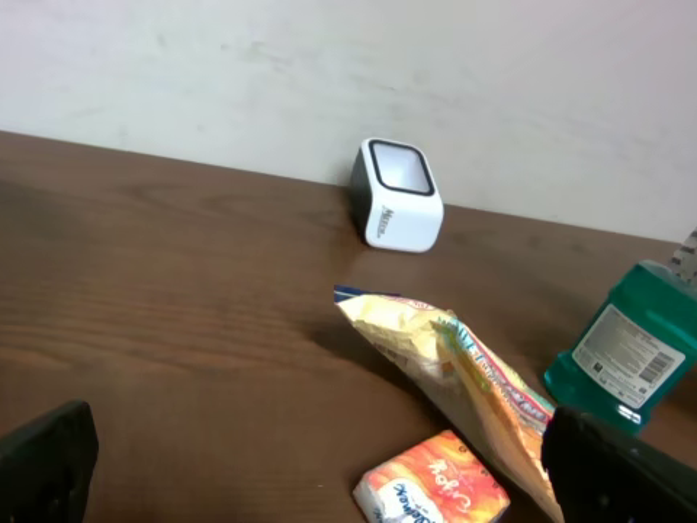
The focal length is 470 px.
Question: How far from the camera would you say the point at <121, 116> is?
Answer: roughly 51.8 centimeters

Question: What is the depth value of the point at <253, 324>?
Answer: roughly 36.2 centimeters

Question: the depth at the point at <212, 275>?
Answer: roughly 39.8 centimeters

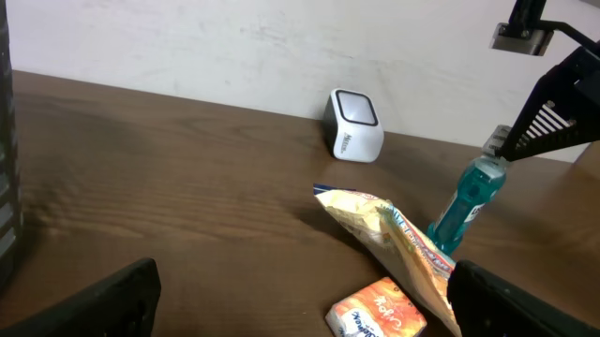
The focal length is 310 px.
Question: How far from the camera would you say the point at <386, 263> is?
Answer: roughly 31.7 centimeters

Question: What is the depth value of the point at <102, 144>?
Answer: roughly 39.2 centimeters

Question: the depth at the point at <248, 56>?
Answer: roughly 55.1 centimeters

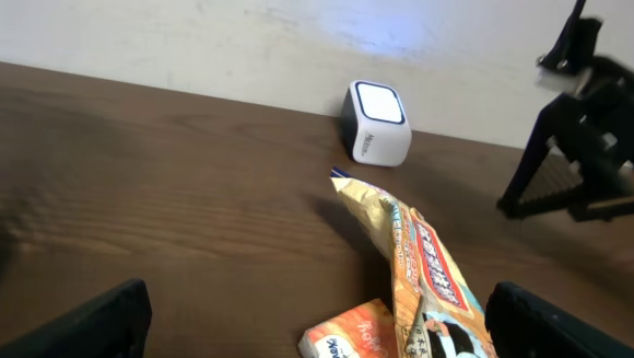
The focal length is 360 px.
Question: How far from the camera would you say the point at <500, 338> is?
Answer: roughly 8.9 centimeters

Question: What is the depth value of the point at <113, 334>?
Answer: roughly 8.1 centimeters

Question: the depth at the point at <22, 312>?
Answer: roughly 23.0 centimeters

